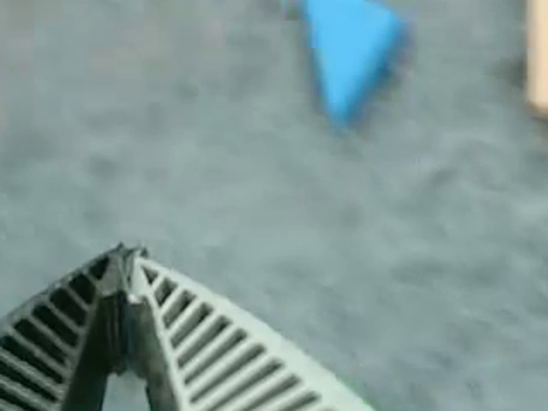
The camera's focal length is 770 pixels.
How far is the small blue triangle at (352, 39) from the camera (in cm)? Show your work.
Actual size ≈ 2.4 cm
Opposite edges: (311, 50), (404, 27)
Apparent size = √((404 − 311)² + (50 − 27)²) = 96 px
Depth = focal length × actual size / apparent size = 770 × 2.4 / 96 = 19.2 cm
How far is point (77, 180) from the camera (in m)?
0.243
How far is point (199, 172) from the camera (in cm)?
22.4
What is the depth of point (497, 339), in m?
0.176
